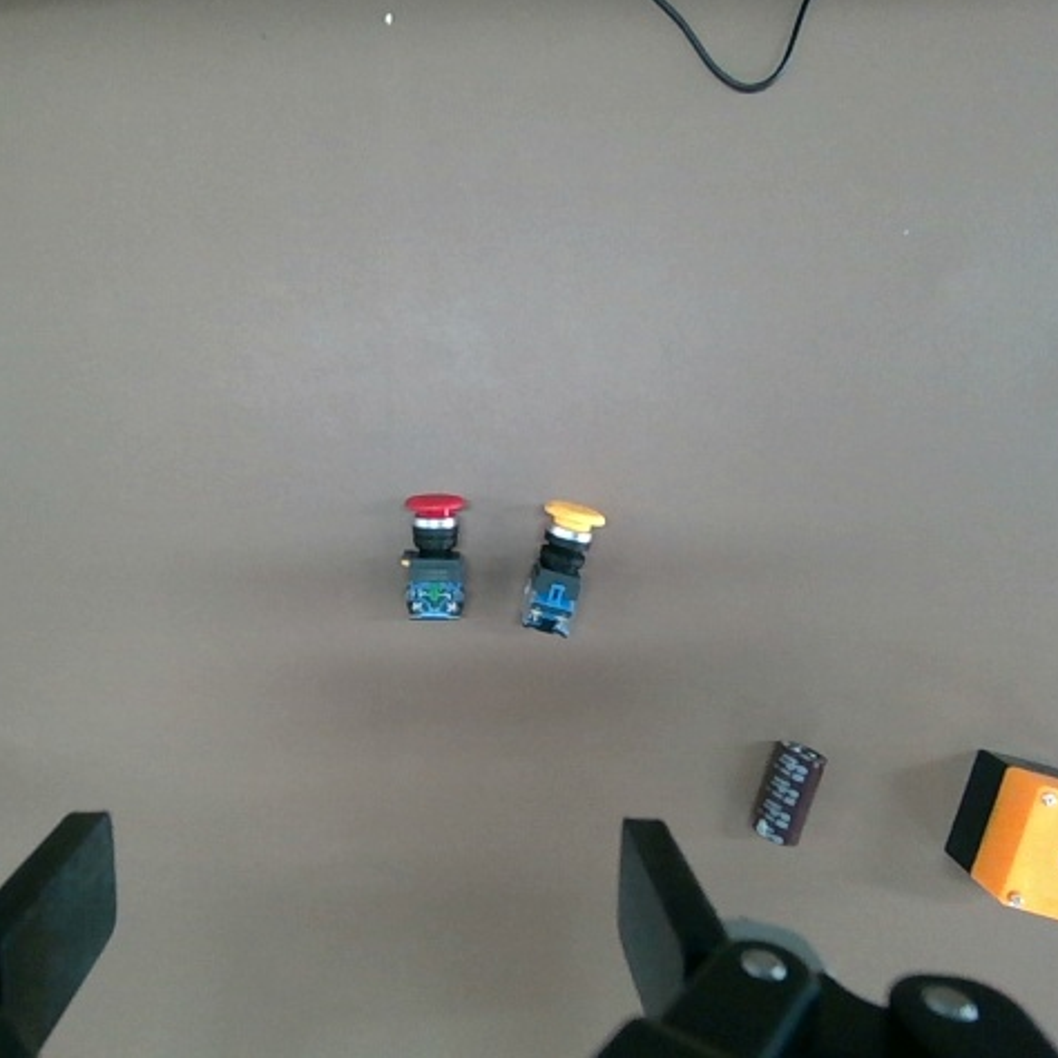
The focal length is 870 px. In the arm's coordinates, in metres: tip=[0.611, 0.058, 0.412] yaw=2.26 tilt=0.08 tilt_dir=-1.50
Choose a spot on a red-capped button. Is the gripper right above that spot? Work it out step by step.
Red-capped button: pixel (429, 505)
Where the gripper would land: (447, 576)
Gap right in the picture ≈ -0.011 m
Gap up in the picture ≈ 0.044 m
Picture right, in the arm's axes = (cos(yaw), sin(yaw)) = (cos(2.26), sin(2.26)) = (-0.636, 0.772)
Picture up, in the arm's axes = (-sin(yaw), cos(yaw)) = (-0.772, -0.636)
Move = gap right · picture right + gap up · picture up = -0.011 · (-0.636, 0.772) + 0.044 · (-0.772, -0.636) = (-0.027, -0.036) m
Target = tip + move = (0.611, 0.058) + (-0.027, -0.036) = (0.584, 0.022) m
Length of the move = √((-0.027)² + (-0.036)²) = 0.045 m
Lined up (within 0.02 m)? 0.045 ≥ 0.02, so no
